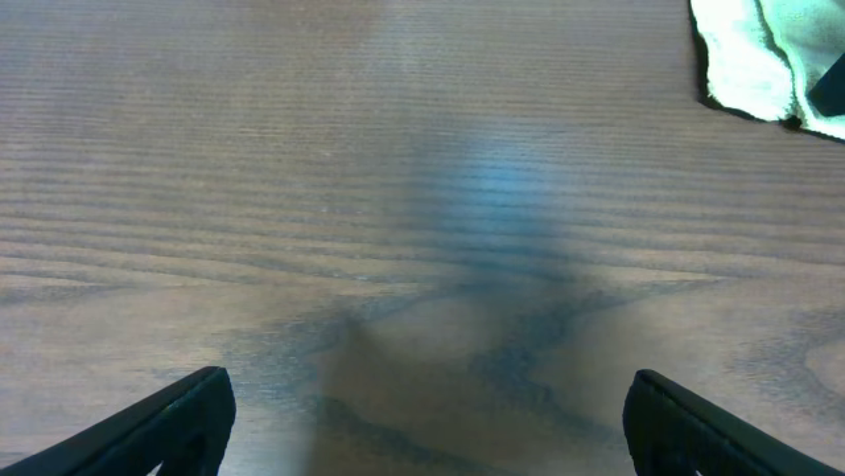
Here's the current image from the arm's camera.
Please report the left/right offset of the cloth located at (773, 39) from the gripper. Answer in mm. No need to be exact.
Right by 202mm.
Up or down in my own frame, to aim at the cloth?
Up.
Is the cloth still farther away than 110mm along the line the tool tip is pointing? Return a boolean.
True
